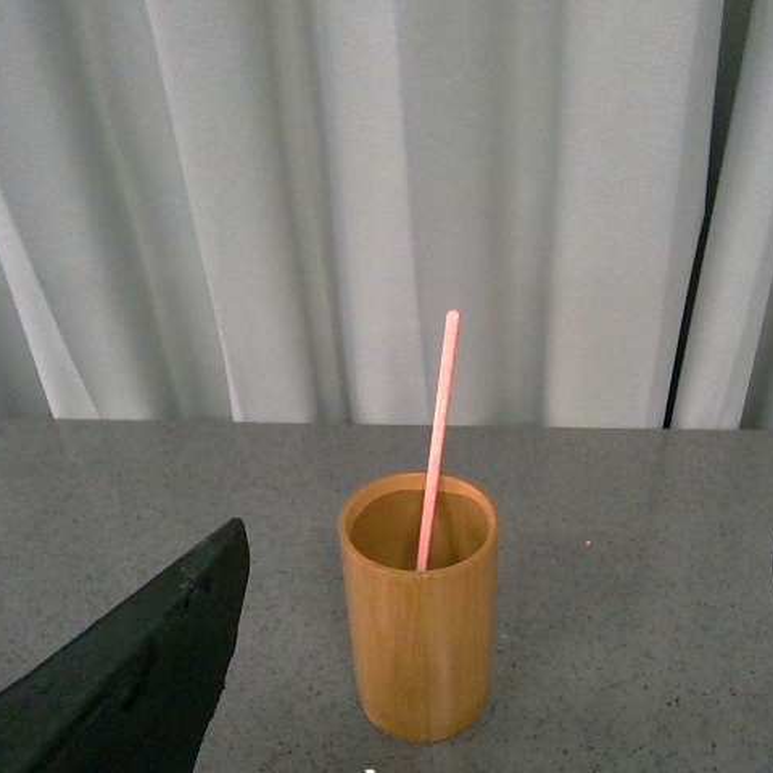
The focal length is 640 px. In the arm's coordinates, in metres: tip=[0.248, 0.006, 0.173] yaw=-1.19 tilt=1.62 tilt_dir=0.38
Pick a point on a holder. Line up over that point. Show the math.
Holder: pixel (419, 646)
Where the gripper would land: below the image
Offset right in the image ≈ -0.027 m
Offset up in the image ≈ 0.144 m
Image right, in the arm's axes = (cos(yaw), sin(yaw)) = (cos(-1.19), sin(-1.19)) = (0.372, -0.928)
Image up, in the arm's axes = (-sin(yaw), cos(yaw)) = (0.928, 0.372)
Move = offset right × image right + offset up × image up = -0.027 × (0.372, -0.928) + 0.144 × (0.928, 0.372) = (0.124, 0.079) m
New position = tip + move = (0.248, 0.006) + (0.124, 0.079) = (0.372, 0.085) m
Distance to move = √(0.124² + 0.079²) = 0.147 m
Lined up already (within 0.02 m)? 0.147 ≥ 0.02, so no
